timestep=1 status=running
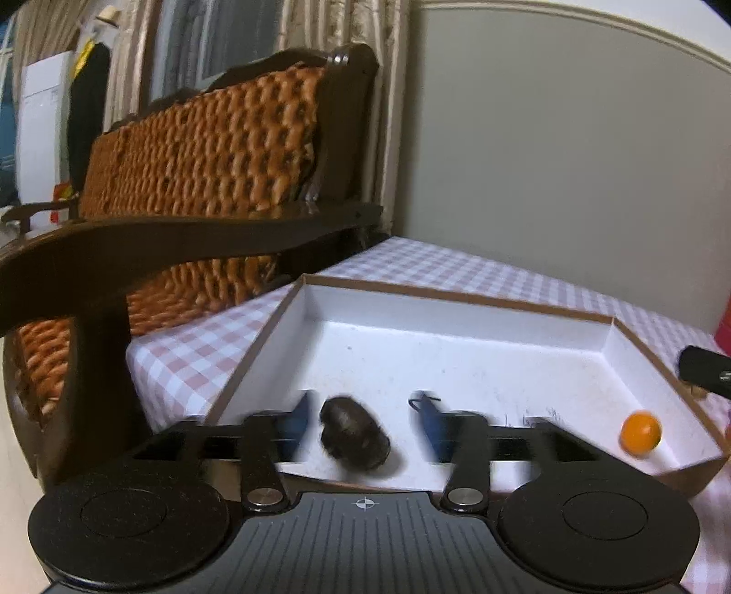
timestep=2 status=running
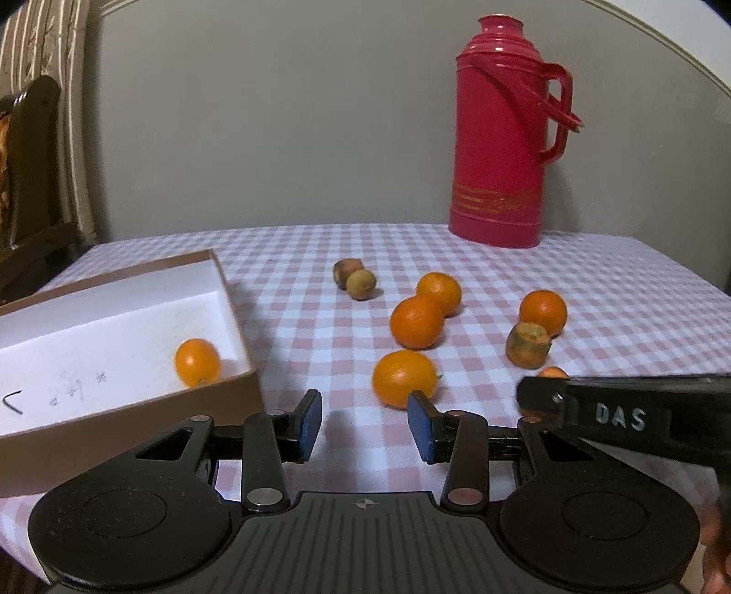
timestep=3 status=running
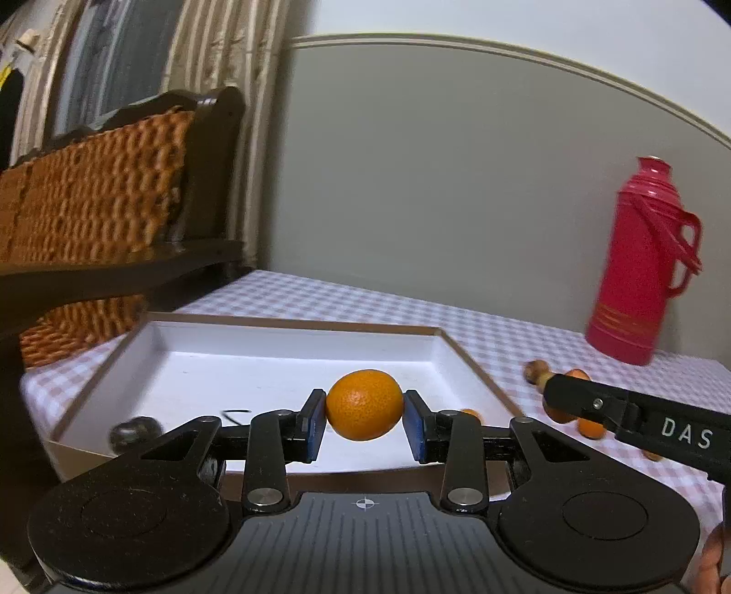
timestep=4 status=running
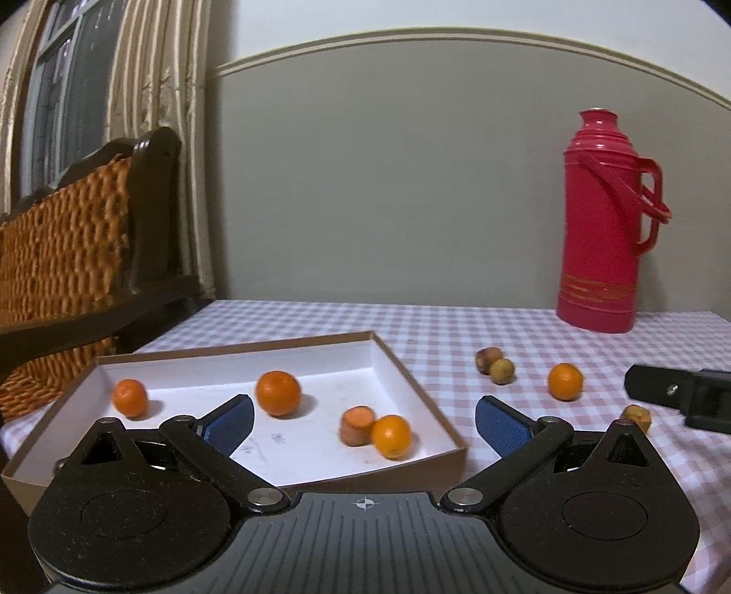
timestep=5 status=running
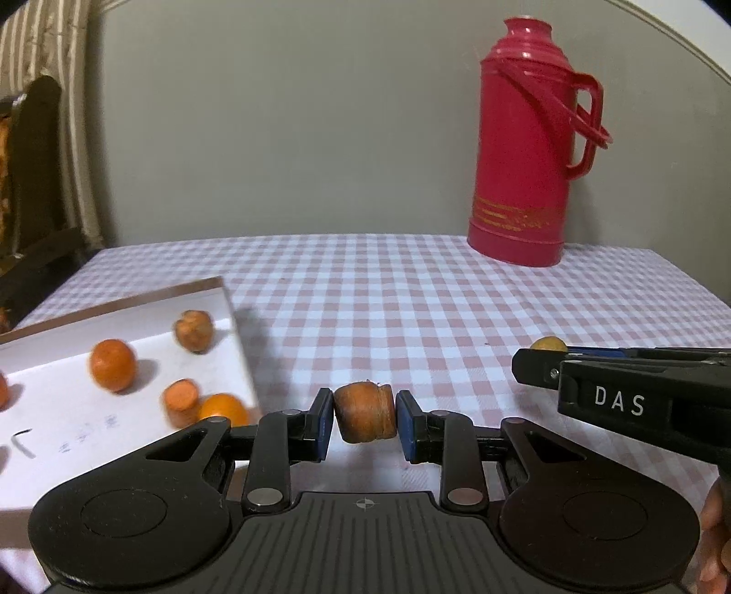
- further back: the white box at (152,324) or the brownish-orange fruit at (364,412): The white box.
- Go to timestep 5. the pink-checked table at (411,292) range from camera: 14 in.
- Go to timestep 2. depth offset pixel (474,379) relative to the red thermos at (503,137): -7 in.
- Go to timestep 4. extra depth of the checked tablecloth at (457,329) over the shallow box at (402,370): 8 in.
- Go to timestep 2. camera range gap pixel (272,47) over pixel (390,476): 11 in.
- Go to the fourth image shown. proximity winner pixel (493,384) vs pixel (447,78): Pixel (493,384).
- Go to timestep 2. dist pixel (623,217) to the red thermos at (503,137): 17 in.
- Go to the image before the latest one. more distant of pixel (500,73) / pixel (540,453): Pixel (500,73).
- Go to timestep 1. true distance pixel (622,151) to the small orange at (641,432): 20 in.
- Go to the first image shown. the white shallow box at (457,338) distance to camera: 12 in.
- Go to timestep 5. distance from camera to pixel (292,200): 21 in.
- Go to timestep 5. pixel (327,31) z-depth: 15 in.
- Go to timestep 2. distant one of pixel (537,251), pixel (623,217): Pixel (623,217).
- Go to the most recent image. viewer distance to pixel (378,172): 20 in.
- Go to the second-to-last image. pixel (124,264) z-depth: 21 in.
